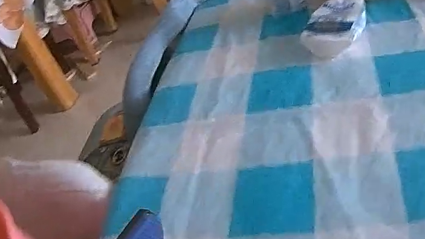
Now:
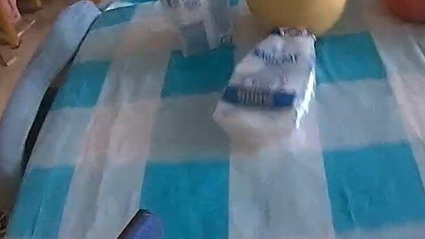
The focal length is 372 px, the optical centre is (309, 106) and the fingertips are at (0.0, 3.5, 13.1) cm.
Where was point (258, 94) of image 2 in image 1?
[328, 24]
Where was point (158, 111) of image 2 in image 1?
[259, 46]
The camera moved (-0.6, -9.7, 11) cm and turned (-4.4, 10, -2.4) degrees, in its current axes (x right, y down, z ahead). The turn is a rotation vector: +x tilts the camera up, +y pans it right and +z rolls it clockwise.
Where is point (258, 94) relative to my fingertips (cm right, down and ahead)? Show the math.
In image 1: (328, 24)
Lens distortion: small
With the camera's turn undone = (328, 24) rotated by (4.4, -10, 2.4) degrees = (267, -8)
Shift in y = -8 - 94 = -102 px
Pixels from centre = -8 - 106 = -114 px
Depth = (focal length * move down - pixels from centre * move ahead) / shift = (372 * (-9.7) - (-114) * 11) / (-102) = (-3608.4 - (-1254)) / (-102) = -2354.4 / (-102) = 23.1 cm
Right of the camera = (x - centre x) * depth / focal length = (258 - 309) * 23.1 / 372 = -3.2 cm
Down from the camera = (y - centre y) * depth / focal length = (94 - 106) * 23.1 / 372 = -0.7 cm
From the fingertips = (right, down, depth) - fingertips = (-3.2, -0.7, 23.1) - (0.0, 3.5, 13.1) = (-3.2, -4.2, 10.0) cm
Is that point where the fingertips would close? no
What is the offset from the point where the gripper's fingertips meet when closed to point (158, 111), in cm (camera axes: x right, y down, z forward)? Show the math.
In image 1: (259, 46)
Lens distortion: significant, but it mostly cancels in the depth
With the camera's turn undone = (259, 46) rotated by (4.4, -10, 2.4) degrees = (193, 10)
Shift in y = 10 - 111 = -101 px
Pixels from centre = 10 - 106 = -96 px
Depth = (focal length * move down - pixels from centre * move ahead) / shift = (372 * (-9.7) - (-96) * 11) / (-101) = (-3608.4 - (-1056)) / (-101) = -2552.4 / (-101) = 25.3 cm
Right of the camera ≈ -10.9 cm
Down from the camera ≈ 0.3 cm
From the fingertips = (right, down, depth) - fingertips = (-10.9, 0.3, 25.3) - (0.0, 3.5, 13.1) = (-10.9, -3.2, 12.2) cm
Is that point where the fingertips would close? no
